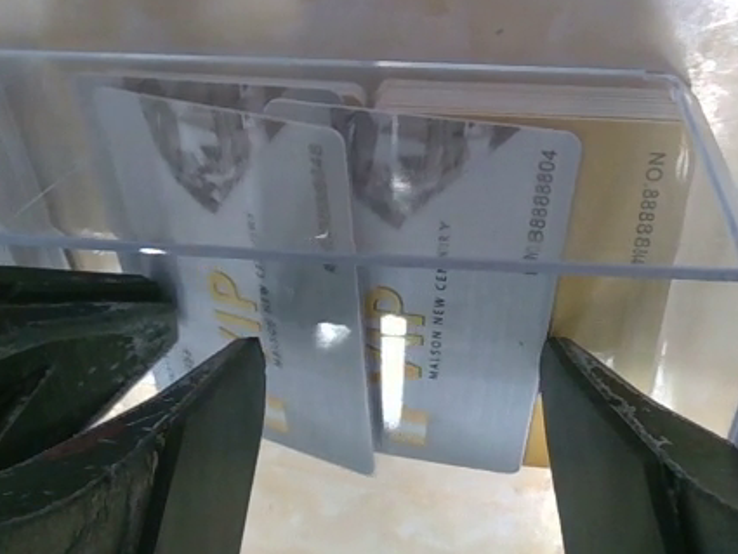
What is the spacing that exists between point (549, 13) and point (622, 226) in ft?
0.130

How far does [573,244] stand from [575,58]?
3.4 centimetres

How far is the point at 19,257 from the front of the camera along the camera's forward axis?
0.568 feet

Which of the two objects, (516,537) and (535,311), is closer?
(535,311)

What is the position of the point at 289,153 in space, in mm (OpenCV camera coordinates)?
(-14, -22, 134)

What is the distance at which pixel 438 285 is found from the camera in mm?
140

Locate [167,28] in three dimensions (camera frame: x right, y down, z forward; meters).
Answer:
(-0.038, -0.048, 0.145)

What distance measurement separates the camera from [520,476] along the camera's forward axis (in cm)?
20.4

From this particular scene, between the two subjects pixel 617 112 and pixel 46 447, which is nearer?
pixel 617 112

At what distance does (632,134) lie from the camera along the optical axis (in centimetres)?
11.8

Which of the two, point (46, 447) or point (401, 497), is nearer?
point (46, 447)

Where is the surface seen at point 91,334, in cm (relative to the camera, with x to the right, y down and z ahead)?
(-5.0, 1.0, 14.1)

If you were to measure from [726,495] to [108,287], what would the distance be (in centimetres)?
12.0

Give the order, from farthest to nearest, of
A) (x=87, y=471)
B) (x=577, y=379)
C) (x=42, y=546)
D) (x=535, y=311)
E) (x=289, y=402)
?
(x=289, y=402) → (x=535, y=311) → (x=577, y=379) → (x=87, y=471) → (x=42, y=546)

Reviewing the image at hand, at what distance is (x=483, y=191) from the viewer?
12.7 centimetres

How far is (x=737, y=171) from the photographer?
0.138 meters

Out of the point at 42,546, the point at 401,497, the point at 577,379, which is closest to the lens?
the point at 42,546

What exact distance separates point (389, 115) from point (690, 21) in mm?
54

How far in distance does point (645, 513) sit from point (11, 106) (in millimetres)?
145

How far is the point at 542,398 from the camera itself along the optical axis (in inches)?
5.90

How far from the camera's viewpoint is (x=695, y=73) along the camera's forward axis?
5.06 inches

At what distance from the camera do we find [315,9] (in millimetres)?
136

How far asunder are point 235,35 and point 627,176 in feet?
0.253
